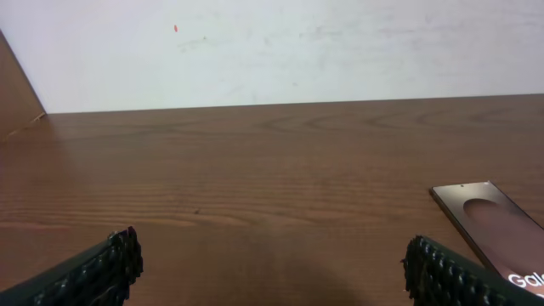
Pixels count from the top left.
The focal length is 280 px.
Operator: How close are the fingertips to the phone at 503,235, distance-wise (mm)?
Robot: It's 300 mm.
